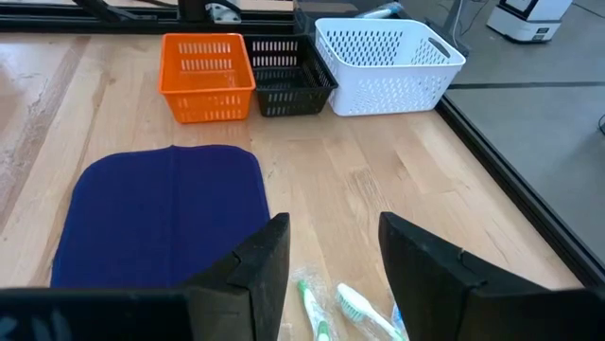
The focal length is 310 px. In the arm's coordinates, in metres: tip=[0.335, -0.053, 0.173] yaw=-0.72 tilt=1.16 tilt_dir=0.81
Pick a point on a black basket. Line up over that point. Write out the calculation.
Black basket: pixel (295, 78)
Going straight down, the gripper lands: below the picture
Offset right in the picture ≈ -0.012 m
Offset up in the picture ≈ 0.408 m
Picture right, in the arm's axes = (cos(yaw), sin(yaw)) = (cos(-0.72), sin(-0.72)) = (0.752, -0.659)
Picture up, in the arm's axes = (-sin(yaw), cos(yaw)) = (0.659, 0.752)
Move = offset right × picture right + offset up × picture up = -0.012 × (0.752, -0.659) + 0.408 × (0.659, 0.752) = (0.260, 0.315) m
New position = tip + move = (0.335, -0.053) + (0.260, 0.315) = (0.595, 0.262) m
Length of the move = √(0.260² + 0.315²) = 0.408 m
Already lined up (within 0.02 m)? 0.408 ≥ 0.02, so no
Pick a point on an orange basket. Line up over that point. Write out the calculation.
Orange basket: pixel (205, 77)
Going straight down, the gripper lands: below the picture
Offset right in the picture ≈ -0.151 m
Offset up in the picture ≈ 0.377 m
Picture right, in the arm's axes = (cos(yaw), sin(yaw)) = (cos(-0.72), sin(-0.72)) = (0.752, -0.659)
Picture up, in the arm's axes = (-sin(yaw), cos(yaw)) = (0.659, 0.752)
Move = offset right × picture right + offset up × picture up = -0.151 × (0.752, -0.659) + 0.377 × (0.659, 0.752) = (0.135, 0.383) m
New position = tip + move = (0.335, -0.053) + (0.135, 0.383) = (0.470, 0.330) m
Length of the move = √(0.135² + 0.383²) = 0.406 m
Already lined up (within 0.02 m)? 0.406 ≥ 0.02, so no
